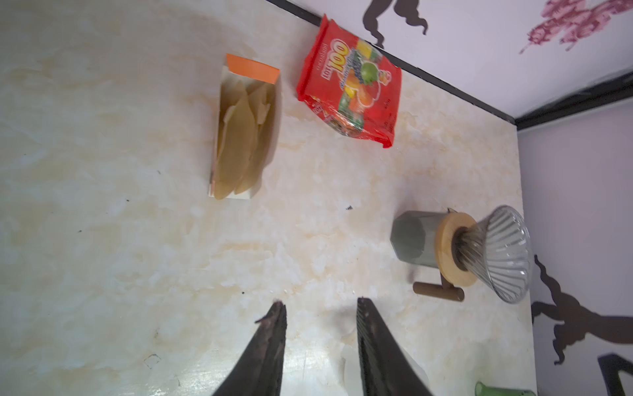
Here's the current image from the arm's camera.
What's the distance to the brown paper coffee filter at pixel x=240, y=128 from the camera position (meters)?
0.227 metres.
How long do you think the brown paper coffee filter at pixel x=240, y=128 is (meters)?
0.112 metres.
